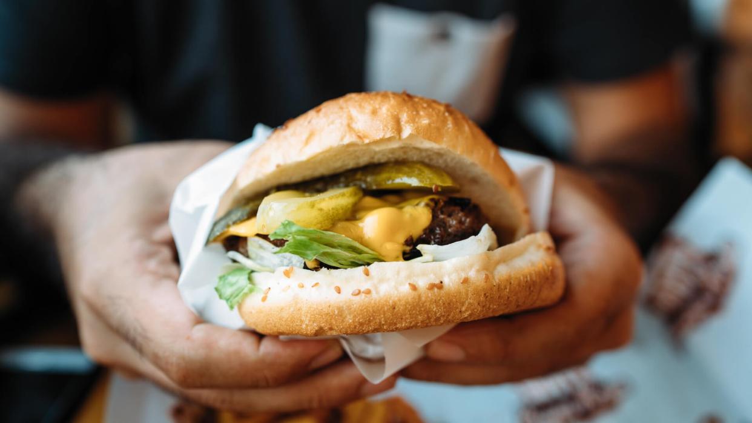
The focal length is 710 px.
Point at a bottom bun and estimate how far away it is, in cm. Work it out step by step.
Position in the image: (406, 293)
Endpoints: (239, 311), (562, 273)
Size in pixels = √((562 − 239)² + (311 − 273)²) = 325 px
Physical size ≈ 10.5 cm
Depth = focal length × physical size / size in pixels = 710 × 10.5 / 325 = 22.9 cm
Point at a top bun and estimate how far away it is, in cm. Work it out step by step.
Position in the image: (389, 141)
Endpoints: (267, 139), (509, 168)
Size in pixels = √((509 − 267)² + (168 − 139)²) = 244 px
Physical size ≈ 8.5 cm
Depth = focal length × physical size / size in pixels = 710 × 8.5 / 244 = 24.7 cm
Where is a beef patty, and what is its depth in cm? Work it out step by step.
Position in the image: (436, 233)
Endpoints: (226, 249), (485, 219)
Size in pixels = √((485 − 226)² + (249 − 219)²) = 261 px
Physical size ≈ 9.4 cm
Depth = focal length × physical size / size in pixels = 710 × 9.4 / 261 = 25.6 cm
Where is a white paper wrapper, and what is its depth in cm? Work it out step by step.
Position in the image: (212, 257)
Endpoints: (179, 248), (543, 227)
Size in pixels = √((543 − 179)² + (248 − 227)²) = 365 px
Physical size ≈ 13.7 cm
Depth = focal length × physical size / size in pixels = 710 × 13.7 / 365 = 26.6 cm
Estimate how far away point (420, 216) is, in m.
0.246
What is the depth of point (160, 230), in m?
0.285
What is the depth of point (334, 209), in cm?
24.0
